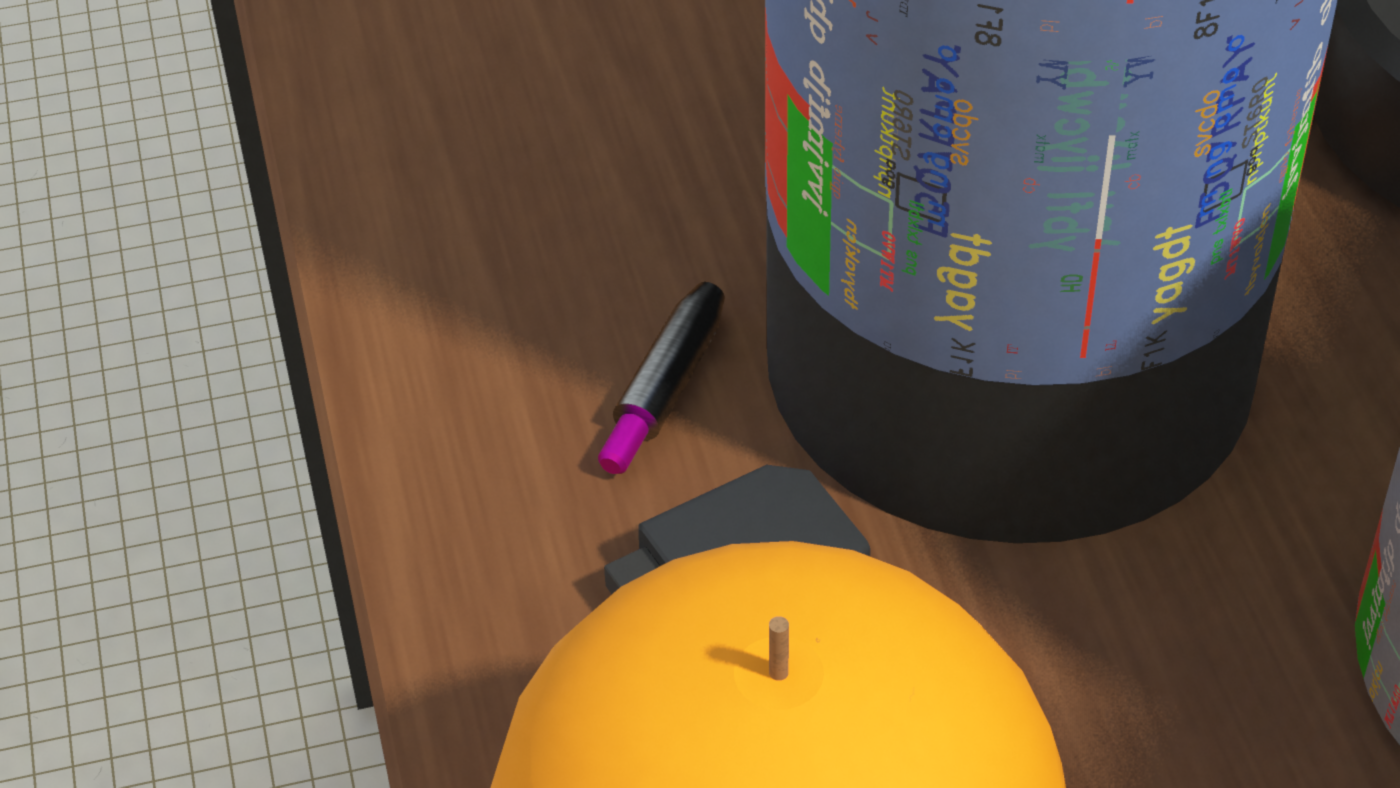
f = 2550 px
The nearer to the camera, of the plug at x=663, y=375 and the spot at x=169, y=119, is the plug at x=663, y=375.
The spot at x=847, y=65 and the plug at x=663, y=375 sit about 0.092 metres from each other.
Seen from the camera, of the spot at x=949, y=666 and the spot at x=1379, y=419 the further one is the spot at x=1379, y=419.
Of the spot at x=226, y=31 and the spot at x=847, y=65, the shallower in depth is the spot at x=847, y=65.
